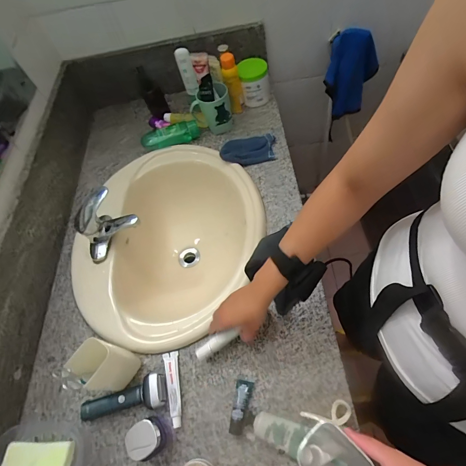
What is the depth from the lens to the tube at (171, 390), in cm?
54.3
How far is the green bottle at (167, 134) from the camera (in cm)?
85.0
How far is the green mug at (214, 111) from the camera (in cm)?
81.7
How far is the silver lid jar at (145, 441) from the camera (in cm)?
48.6
